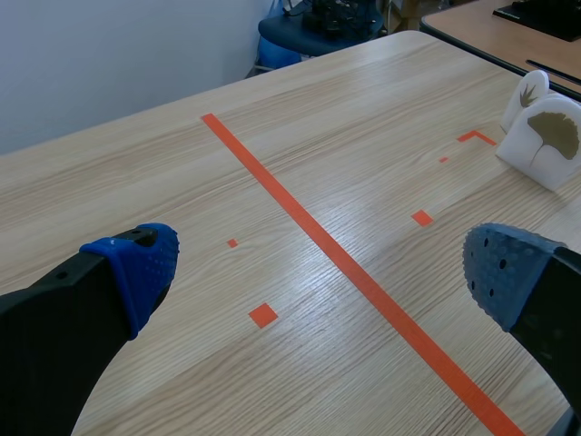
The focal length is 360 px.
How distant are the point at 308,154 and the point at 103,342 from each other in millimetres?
423

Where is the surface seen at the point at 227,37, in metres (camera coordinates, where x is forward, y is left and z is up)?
(1.451, 0.272, 0.768)

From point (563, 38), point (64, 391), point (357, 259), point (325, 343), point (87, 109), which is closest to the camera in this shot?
point (64, 391)

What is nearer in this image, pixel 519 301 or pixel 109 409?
pixel 519 301

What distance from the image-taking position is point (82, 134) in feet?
1.65

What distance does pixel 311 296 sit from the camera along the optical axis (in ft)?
1.14

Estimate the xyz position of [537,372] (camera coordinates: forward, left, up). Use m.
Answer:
(0.304, -0.210, -0.127)

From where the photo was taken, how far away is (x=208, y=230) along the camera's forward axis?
39.7cm

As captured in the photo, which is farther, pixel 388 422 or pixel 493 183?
pixel 493 183

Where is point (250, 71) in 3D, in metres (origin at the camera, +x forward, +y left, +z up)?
(1.732, 0.213, 0.750)

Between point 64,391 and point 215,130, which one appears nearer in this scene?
point 64,391

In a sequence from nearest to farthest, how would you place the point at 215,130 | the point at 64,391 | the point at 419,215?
the point at 64,391, the point at 419,215, the point at 215,130

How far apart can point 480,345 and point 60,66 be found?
1.01 metres

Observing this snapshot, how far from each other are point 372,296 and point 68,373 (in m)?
0.30

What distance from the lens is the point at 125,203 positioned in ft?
1.38

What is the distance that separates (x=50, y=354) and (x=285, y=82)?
600 millimetres

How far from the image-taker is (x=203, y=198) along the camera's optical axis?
0.43 meters

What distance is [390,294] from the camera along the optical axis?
1.147 feet

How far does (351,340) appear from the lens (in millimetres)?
320

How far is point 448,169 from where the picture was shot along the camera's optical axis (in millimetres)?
470

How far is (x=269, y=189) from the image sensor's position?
439mm

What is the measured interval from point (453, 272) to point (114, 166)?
0.43m

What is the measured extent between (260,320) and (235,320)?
2.3 centimetres
